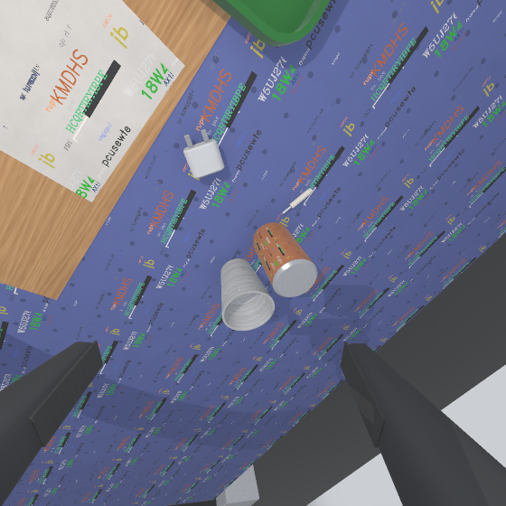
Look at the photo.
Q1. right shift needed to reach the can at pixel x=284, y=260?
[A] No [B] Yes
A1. B

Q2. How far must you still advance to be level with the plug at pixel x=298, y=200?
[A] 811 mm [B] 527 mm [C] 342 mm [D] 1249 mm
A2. C

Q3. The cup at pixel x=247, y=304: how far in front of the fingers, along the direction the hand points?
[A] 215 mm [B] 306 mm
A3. B

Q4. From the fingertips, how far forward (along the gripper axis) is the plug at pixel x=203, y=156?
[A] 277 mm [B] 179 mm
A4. A

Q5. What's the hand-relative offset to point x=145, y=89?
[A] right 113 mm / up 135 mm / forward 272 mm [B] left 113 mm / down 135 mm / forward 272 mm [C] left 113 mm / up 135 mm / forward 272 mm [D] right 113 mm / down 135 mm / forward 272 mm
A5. C

